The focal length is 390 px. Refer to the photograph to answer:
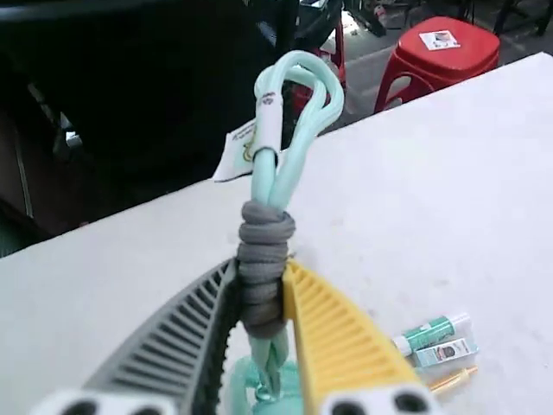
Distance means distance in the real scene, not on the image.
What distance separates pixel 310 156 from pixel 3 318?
430 mm

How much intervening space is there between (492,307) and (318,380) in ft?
1.298

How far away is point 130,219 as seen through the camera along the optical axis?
1.696 ft

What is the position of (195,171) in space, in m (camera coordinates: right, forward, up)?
(-0.163, 0.790, 0.072)

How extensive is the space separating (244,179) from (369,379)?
1.558ft

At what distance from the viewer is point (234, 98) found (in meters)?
0.700

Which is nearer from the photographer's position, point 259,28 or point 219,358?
point 219,358

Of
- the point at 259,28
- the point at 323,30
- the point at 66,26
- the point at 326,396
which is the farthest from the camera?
the point at 323,30

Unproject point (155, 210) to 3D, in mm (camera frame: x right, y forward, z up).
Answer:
(-162, 523, -4)

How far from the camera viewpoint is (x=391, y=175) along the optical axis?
52.8 centimetres

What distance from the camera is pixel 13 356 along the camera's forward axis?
415mm

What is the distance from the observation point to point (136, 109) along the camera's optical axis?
65.2 cm

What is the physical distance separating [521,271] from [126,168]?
659 millimetres

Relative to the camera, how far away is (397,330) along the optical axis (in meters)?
0.398

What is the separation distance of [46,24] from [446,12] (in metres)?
2.418

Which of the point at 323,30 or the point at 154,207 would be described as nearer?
the point at 154,207

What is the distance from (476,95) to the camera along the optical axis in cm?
62.0

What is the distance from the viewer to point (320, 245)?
46.8 centimetres

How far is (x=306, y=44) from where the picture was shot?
1.205 meters

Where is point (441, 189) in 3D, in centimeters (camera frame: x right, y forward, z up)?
(21.3, 50.6, 2.3)

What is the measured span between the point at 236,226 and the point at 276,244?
1.280ft

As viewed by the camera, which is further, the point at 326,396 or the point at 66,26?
the point at 66,26

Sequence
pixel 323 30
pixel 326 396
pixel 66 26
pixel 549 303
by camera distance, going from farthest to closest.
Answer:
pixel 323 30
pixel 66 26
pixel 549 303
pixel 326 396
